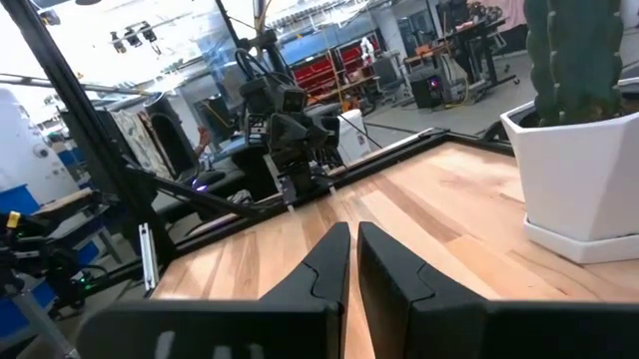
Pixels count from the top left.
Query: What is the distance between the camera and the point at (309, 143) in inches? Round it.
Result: 25 inches
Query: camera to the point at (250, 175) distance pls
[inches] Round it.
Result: 46 inches
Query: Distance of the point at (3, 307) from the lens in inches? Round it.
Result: 84 inches
